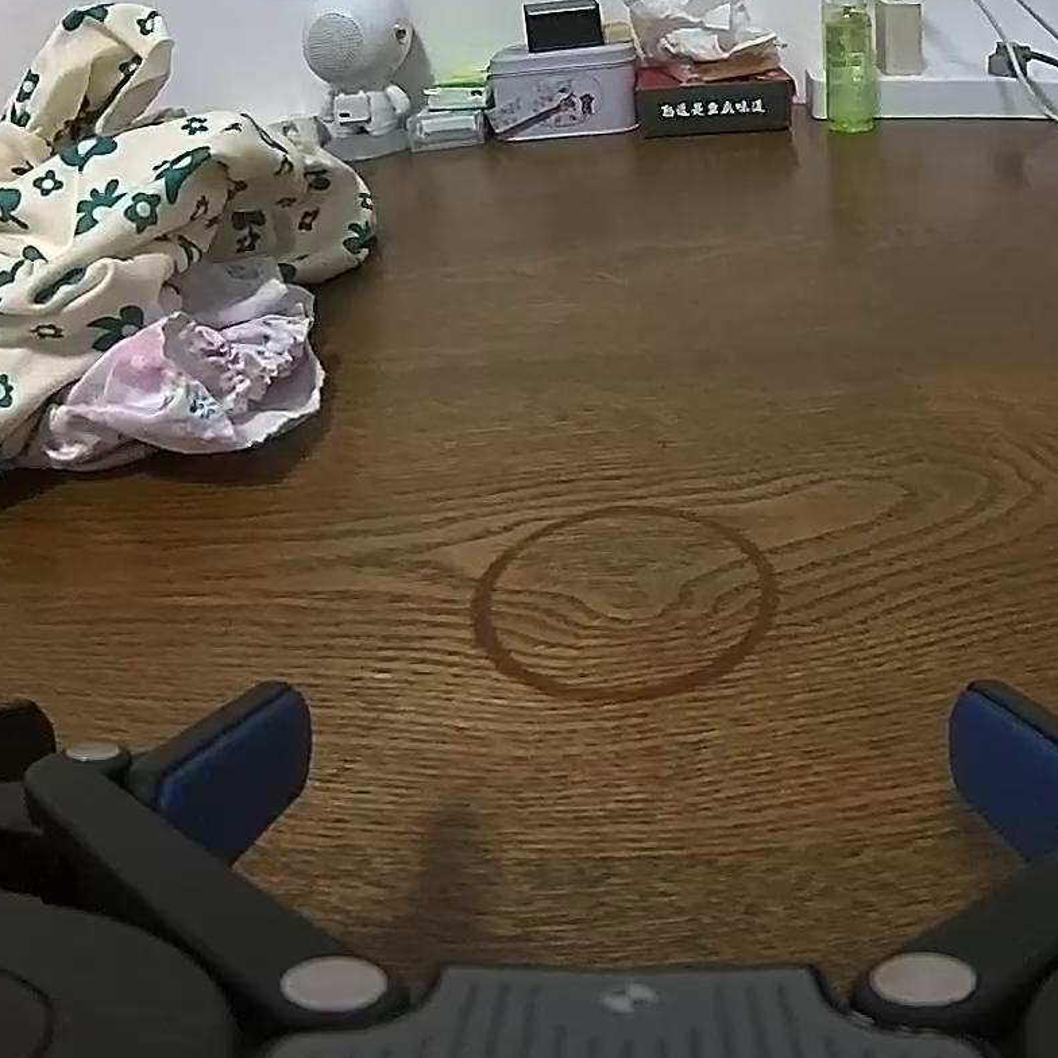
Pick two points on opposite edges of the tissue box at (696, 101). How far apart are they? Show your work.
True size: about 10.8 cm
Edges: (636, 101), (792, 101)
Apparent size = 792 - 636 = 156 px
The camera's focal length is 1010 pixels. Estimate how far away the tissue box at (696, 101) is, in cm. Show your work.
Depth = focal length * true size / apparent size = 1010 * 10.8 / 156 = 69.9 cm
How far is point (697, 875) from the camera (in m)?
0.19
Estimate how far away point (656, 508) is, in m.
0.30
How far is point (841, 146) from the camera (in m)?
0.63
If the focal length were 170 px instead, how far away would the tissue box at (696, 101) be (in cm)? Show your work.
Depth = focal length * true size / apparent size = 170 * 10.8 / 156 = 11.8 cm
